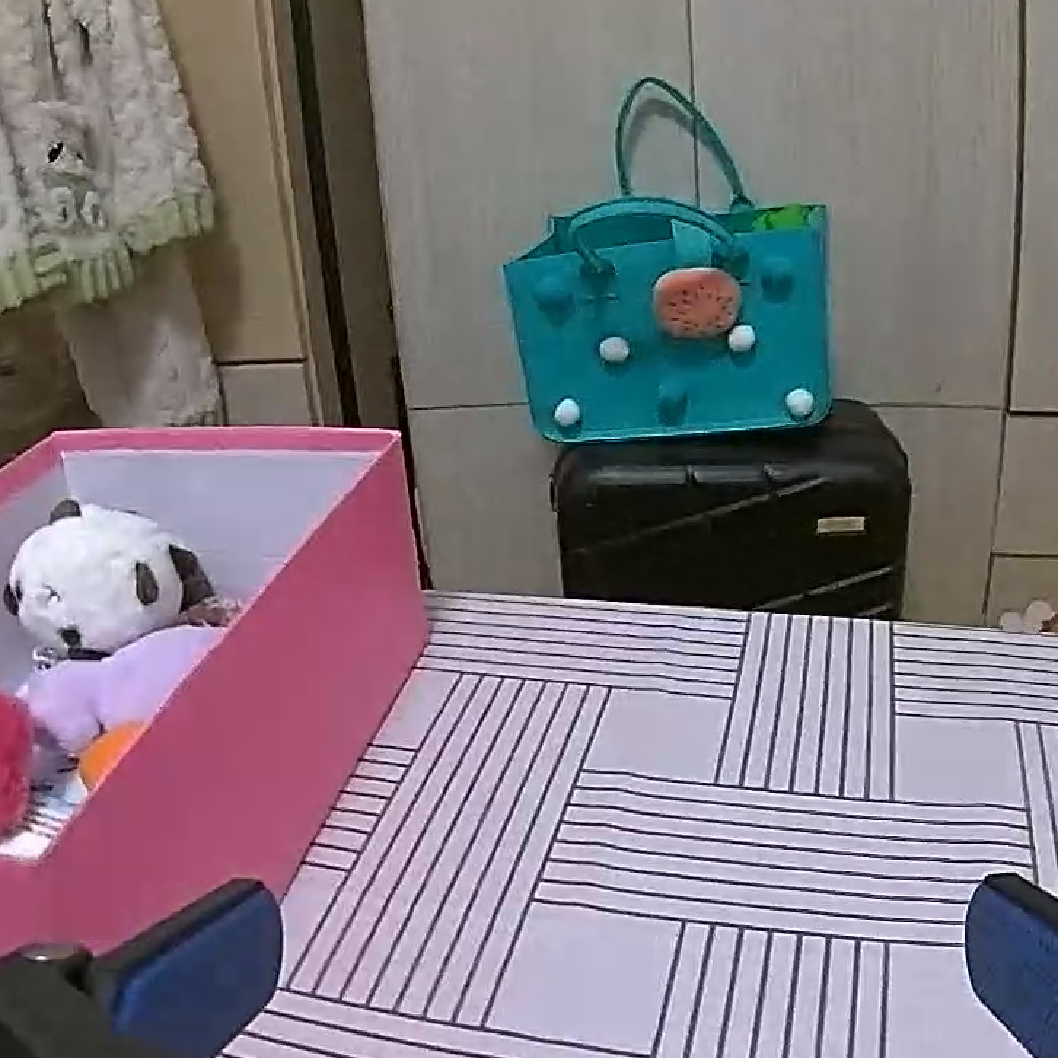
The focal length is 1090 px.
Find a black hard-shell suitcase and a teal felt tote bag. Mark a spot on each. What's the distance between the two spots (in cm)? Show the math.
Black hard-shell suitcase: at (732, 525), depth ≈ 104.2 cm
Teal felt tote bag: at (674, 321), depth ≈ 96.8 cm
Difference in the image plane ≈ 19.1 cm
Depth difference = 104.2 - 96.8 = 7.4 cm
Straight-line distance = sqrt(difference in the image plane^2 + depth difference^2) = sqrt(19.1^2 + 7.4^2) = 20.5 cm
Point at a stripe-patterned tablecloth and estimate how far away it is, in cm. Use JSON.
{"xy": [783, 845], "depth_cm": 39.9}
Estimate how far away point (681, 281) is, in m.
0.945
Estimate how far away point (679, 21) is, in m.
0.991
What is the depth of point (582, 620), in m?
0.542
